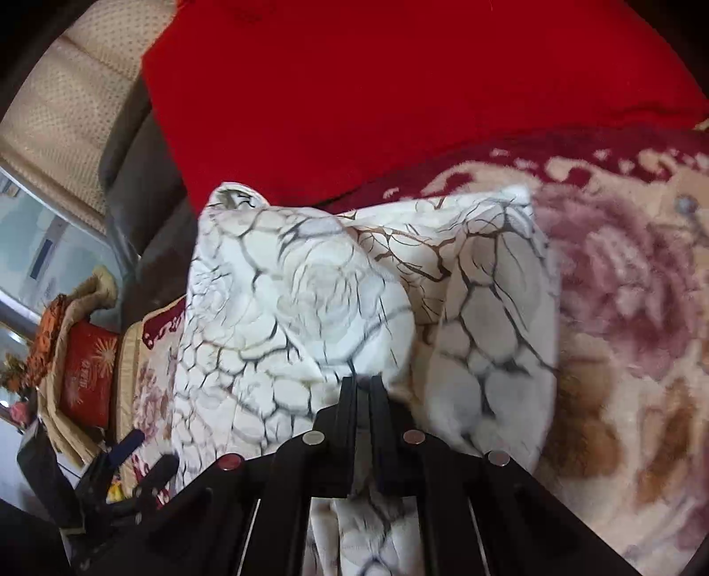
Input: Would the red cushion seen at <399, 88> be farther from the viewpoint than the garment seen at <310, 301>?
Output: Yes
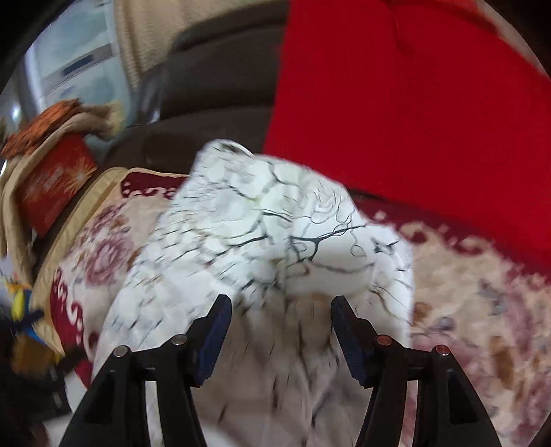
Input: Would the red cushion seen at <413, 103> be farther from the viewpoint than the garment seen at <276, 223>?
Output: Yes
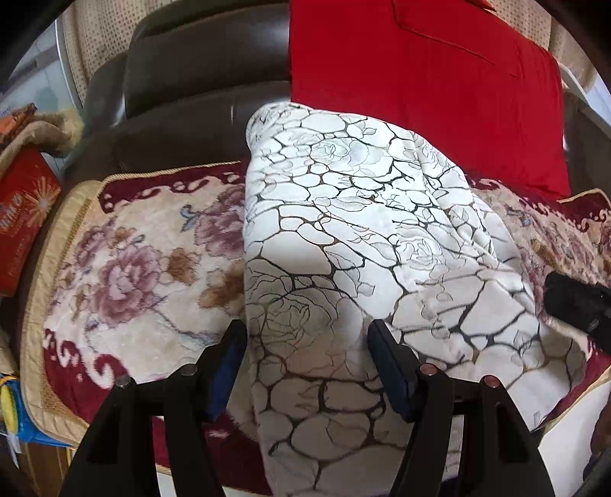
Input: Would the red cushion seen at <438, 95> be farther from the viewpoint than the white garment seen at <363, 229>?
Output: Yes
